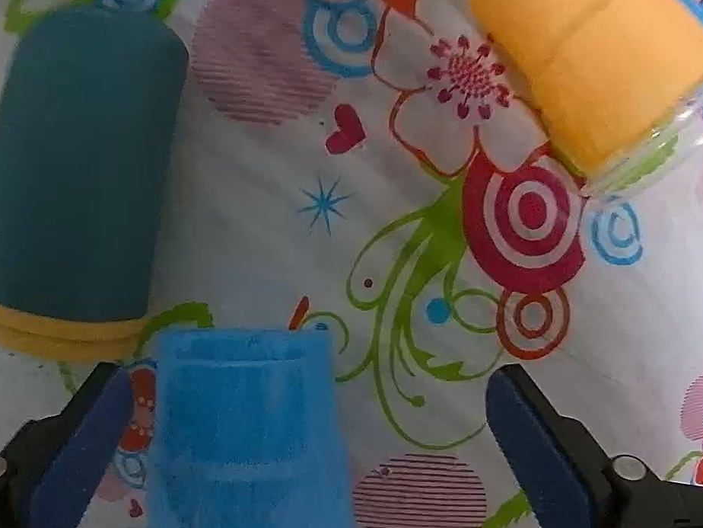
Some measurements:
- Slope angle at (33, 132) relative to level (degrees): 4 degrees
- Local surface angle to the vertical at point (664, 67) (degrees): 62 degrees
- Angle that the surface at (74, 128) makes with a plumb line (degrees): 67 degrees
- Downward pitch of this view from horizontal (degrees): 86 degrees
